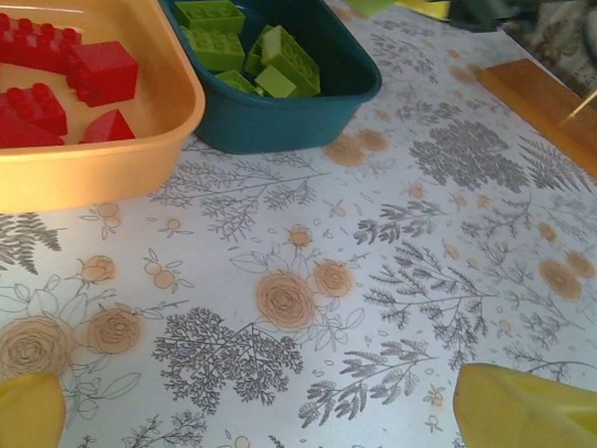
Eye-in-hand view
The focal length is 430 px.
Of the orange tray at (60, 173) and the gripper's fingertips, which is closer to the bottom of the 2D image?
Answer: The gripper's fingertips are closer to the bottom edge than the orange tray at (60, 173).
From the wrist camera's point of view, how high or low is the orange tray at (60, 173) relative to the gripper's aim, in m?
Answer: Estimate: 0.003 meters up.
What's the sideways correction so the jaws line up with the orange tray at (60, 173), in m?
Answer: For the orange tray at (60, 173): 0.102 meters left.
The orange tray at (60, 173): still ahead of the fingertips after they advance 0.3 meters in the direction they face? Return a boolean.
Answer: False
